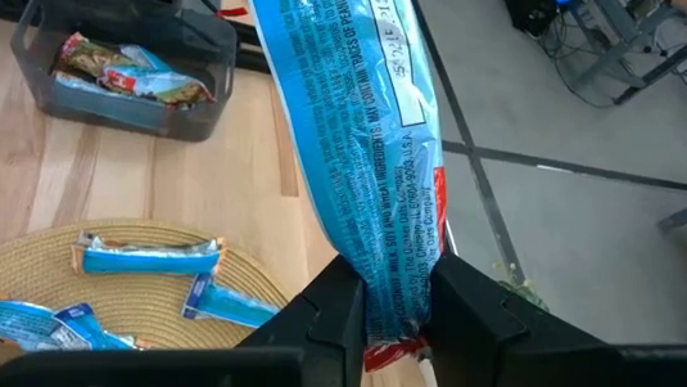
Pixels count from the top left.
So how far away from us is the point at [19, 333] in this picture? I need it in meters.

Close to 0.321 m.

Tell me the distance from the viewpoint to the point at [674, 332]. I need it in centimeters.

Approximately 208.0 cm.

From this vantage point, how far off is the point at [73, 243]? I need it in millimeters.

About 380 mm from the camera.

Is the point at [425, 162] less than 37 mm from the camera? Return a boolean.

false

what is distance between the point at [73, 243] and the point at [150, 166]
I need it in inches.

About 4.5 in, straight-line.

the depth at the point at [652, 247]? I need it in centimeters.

240.6 cm, roughly.

